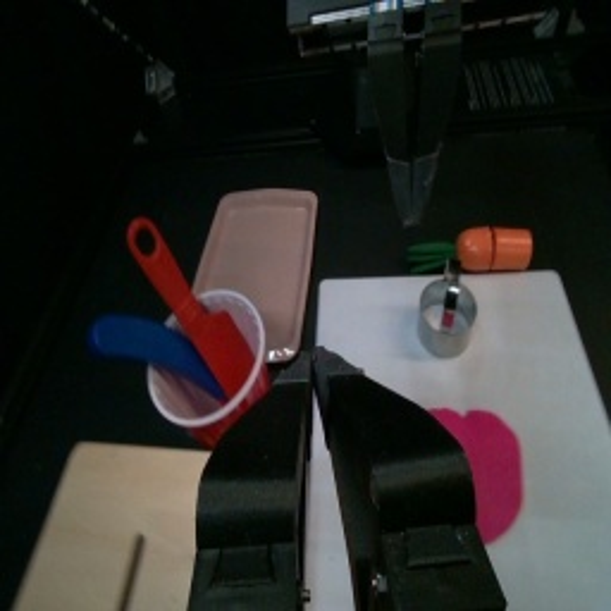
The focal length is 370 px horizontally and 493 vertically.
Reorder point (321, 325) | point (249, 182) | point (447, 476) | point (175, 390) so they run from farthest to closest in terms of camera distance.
point (249, 182)
point (321, 325)
point (175, 390)
point (447, 476)

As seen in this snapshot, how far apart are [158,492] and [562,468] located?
332 millimetres

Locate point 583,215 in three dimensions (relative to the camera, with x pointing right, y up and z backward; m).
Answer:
(0.337, 0.082, -0.446)

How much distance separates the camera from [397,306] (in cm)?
42.6

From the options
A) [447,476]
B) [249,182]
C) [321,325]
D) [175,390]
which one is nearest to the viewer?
[447,476]

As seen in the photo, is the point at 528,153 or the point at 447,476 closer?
the point at 447,476

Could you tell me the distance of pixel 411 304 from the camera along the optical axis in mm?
424

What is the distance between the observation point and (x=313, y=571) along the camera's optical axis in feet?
1.034

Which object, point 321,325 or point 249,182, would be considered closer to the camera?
point 321,325

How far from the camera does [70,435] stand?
0.413 meters

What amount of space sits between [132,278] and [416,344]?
1.254ft

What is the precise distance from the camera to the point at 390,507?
71mm

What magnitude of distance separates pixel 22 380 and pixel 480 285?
1.788ft

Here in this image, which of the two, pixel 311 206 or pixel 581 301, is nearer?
pixel 581 301

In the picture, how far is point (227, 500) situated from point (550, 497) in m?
0.342

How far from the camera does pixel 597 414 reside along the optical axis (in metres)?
0.338

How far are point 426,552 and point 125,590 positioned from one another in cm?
22.9

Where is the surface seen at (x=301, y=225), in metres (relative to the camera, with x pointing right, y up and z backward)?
(-0.004, 0.083, -0.514)

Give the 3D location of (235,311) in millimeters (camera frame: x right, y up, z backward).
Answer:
(-64, -3, -340)

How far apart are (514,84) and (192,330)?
566 millimetres

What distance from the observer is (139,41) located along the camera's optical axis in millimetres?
679

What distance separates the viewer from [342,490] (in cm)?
11.2

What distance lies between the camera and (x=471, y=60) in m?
0.625
